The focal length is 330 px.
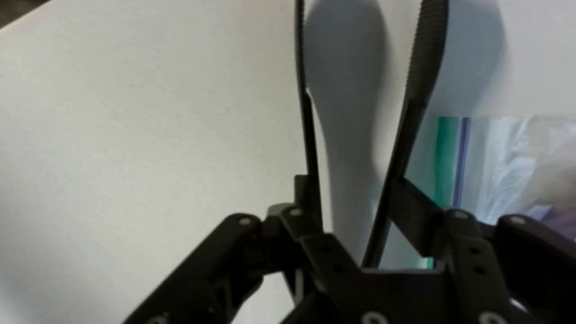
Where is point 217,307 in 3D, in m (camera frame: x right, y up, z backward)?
(-0.019, -0.039, -0.088)

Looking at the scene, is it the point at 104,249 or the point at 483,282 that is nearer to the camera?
the point at 483,282

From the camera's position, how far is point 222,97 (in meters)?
0.175

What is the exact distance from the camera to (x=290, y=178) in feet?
0.620

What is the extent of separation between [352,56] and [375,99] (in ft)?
0.084

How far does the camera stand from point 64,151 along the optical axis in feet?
0.603

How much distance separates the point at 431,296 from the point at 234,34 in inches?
5.61

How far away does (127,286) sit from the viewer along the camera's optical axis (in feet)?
0.694

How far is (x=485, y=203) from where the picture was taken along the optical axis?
0.637 feet

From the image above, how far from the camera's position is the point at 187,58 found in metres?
0.169

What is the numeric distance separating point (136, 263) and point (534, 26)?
0.258m

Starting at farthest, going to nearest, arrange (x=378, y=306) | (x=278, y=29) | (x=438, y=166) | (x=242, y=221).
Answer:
(x=438, y=166), (x=278, y=29), (x=242, y=221), (x=378, y=306)

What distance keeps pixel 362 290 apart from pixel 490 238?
70 millimetres

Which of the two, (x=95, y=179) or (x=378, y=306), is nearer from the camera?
(x=378, y=306)

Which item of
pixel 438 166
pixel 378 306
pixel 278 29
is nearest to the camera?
pixel 378 306

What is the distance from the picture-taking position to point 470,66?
171 millimetres

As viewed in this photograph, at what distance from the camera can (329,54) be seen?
16.8 cm

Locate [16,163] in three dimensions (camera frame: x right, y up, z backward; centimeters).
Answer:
(-15.3, 0.0, -18.6)

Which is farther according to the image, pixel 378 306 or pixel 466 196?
pixel 466 196

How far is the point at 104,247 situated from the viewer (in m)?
0.203

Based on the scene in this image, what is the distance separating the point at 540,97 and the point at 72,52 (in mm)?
245

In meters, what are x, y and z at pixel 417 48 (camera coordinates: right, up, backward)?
(0.061, 0.055, -0.158)

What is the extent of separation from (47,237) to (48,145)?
2.36 inches
